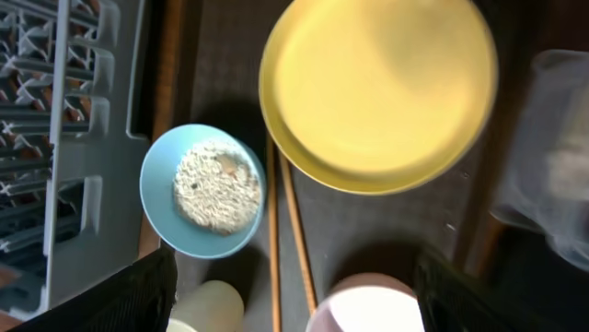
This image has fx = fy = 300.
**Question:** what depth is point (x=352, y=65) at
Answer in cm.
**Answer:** 26.2cm

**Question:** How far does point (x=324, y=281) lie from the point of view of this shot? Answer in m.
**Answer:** 0.296m

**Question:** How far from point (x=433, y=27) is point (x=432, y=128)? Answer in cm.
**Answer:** 8.3cm

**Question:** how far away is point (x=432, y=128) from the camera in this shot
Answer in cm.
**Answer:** 25.4cm

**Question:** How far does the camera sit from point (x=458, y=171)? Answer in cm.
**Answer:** 25.6cm

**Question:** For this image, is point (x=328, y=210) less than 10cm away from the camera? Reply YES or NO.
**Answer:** NO

